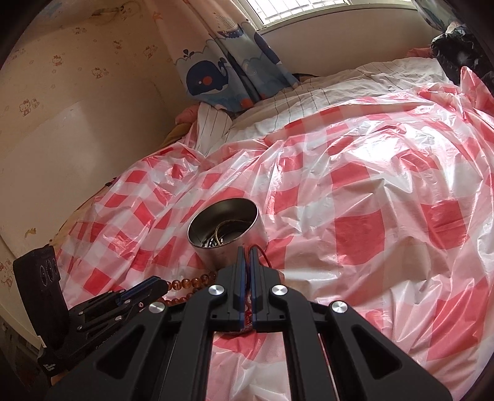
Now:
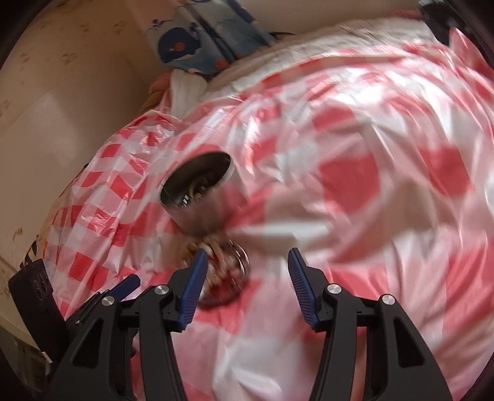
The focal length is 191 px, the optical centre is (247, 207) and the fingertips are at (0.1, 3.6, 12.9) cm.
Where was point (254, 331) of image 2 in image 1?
[269, 358]
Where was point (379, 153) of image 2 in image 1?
[386, 211]
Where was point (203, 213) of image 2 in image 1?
[228, 254]
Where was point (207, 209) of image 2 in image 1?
[232, 251]
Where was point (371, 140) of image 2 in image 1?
[380, 198]
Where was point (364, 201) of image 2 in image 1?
[369, 255]
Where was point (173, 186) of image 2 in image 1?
[199, 225]
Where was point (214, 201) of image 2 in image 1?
[238, 245]
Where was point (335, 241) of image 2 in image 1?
[342, 288]
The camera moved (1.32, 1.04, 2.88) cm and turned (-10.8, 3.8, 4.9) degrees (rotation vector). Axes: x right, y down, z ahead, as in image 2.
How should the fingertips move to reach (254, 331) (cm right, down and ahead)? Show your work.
In image 1: (269, 358)
Lens distortion: too large to triangulate
Depth ≈ 11.4 cm
Right of the camera ≈ 0.5 cm
Down from the camera ≈ 8.8 cm
Offset = (right, down, depth) - fingertips = (0.5, 8.8, 11.4) - (0.1, 3.6, 12.9) = (0.4, 5.2, -1.5) cm
Is that point where the fingertips would close? no
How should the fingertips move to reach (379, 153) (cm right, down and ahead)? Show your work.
In image 1: (386, 211)
Lens distortion: too large to triangulate
Depth ≈ 13.2 cm
Right of the camera ≈ 11.4 cm
Down from the camera ≈ -4.6 cm
Offset = (right, down, depth) - fingertips = (11.4, -4.6, 13.2) - (0.1, 3.6, 12.9) = (11.3, -8.2, 0.3) cm
Is that point where the fingertips would close? no
